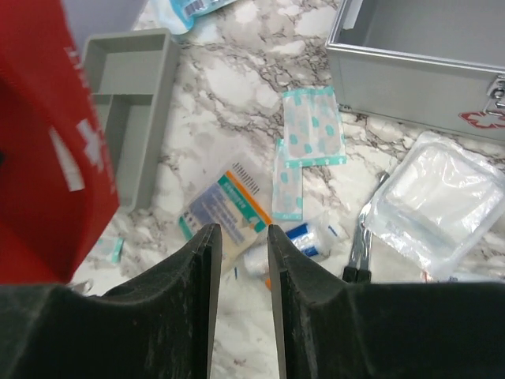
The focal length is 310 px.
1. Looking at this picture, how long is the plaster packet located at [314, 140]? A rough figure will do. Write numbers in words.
nine centimetres
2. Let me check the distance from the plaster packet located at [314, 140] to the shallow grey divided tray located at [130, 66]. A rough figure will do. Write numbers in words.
twenty-nine centimetres
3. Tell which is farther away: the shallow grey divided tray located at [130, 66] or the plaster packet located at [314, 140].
the shallow grey divided tray
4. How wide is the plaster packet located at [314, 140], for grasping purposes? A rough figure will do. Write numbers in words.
six centimetres
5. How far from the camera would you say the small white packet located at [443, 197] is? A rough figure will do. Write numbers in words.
twenty-eight centimetres
